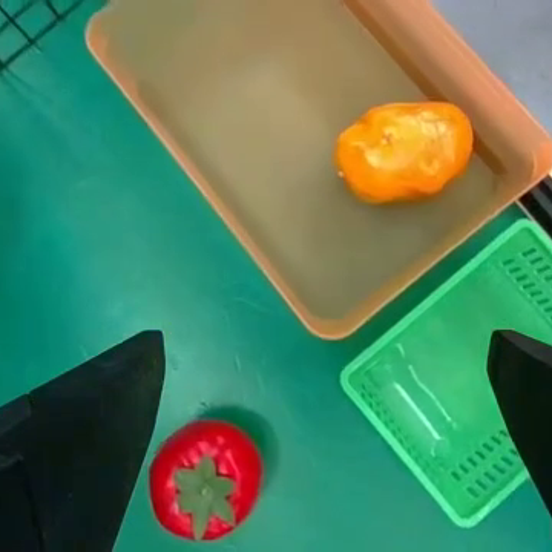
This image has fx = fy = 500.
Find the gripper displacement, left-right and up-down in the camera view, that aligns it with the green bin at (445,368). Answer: Move 9.5 cm right and 12.7 cm down.
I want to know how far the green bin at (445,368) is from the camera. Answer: Somewhere near 34.3 cm.
